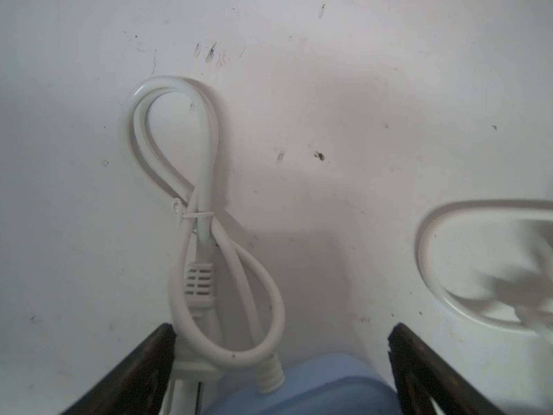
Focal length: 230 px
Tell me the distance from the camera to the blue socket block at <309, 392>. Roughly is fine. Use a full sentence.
Relative to the camera, the blue socket block at <309, 392> sits at a depth of 9 cm.
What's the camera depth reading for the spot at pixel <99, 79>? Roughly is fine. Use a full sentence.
From the look of it, the spot at pixel <99, 79> is 14 cm from the camera.
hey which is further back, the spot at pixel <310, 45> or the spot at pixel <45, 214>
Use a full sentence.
In terms of distance to the camera, between the spot at pixel <310, 45> and the spot at pixel <45, 214> the larger belongs to the spot at pixel <310, 45>.
